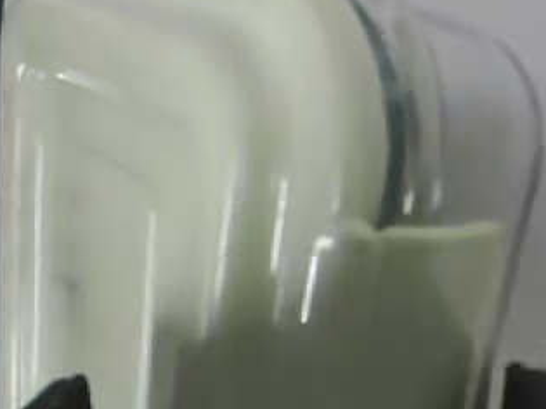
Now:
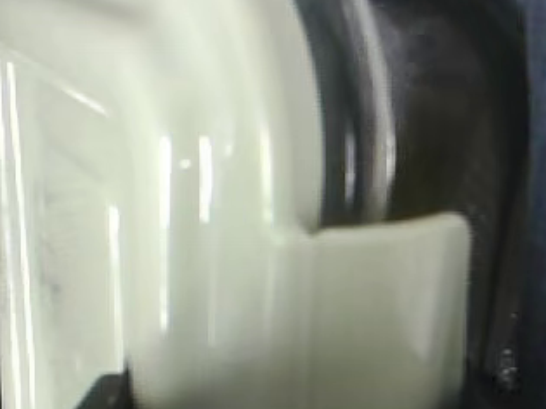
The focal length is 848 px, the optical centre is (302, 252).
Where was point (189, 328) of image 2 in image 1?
moved
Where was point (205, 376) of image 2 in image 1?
moved
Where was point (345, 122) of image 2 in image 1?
moved
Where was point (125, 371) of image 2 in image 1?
moved
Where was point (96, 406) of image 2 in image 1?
on the gripper
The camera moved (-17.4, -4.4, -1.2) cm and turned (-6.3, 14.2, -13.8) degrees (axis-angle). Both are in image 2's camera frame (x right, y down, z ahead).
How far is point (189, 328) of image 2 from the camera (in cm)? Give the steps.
In image 1: it moved, so can't triangulate
Estimated depth ≈ 9.5 cm
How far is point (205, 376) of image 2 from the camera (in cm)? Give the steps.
In image 1: it moved, so can't triangulate
Estimated depth ≈ 9.6 cm
